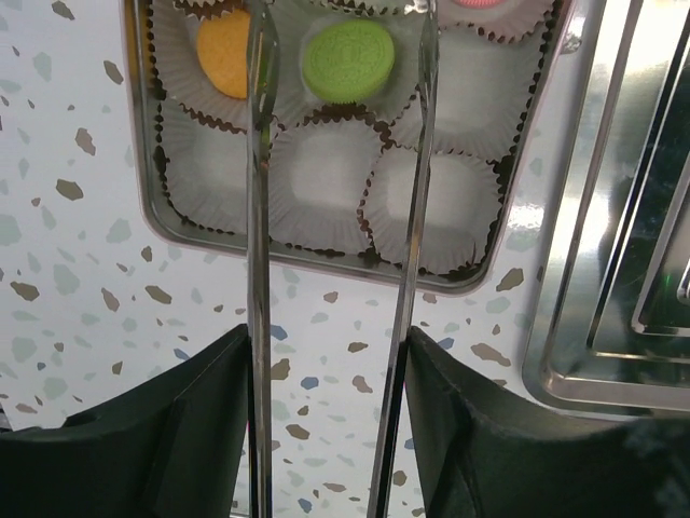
> From where this photo was taken, how far away is the point at (166, 313)?
31.7 cm
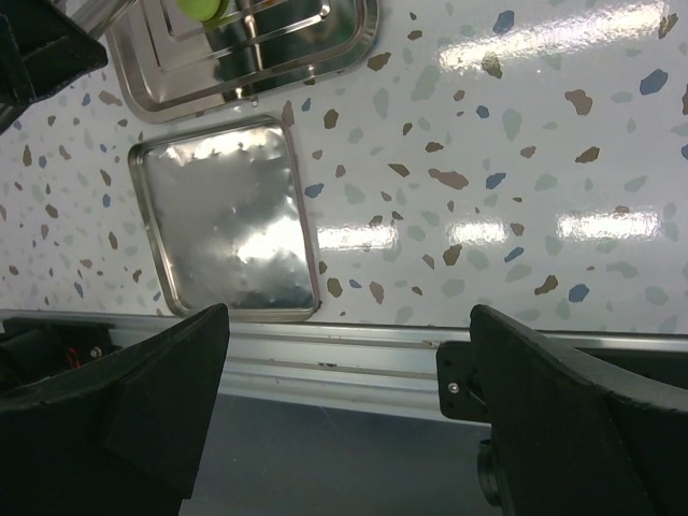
> From where this photo was taken, how far away is the point at (109, 229)?
47.3 cm
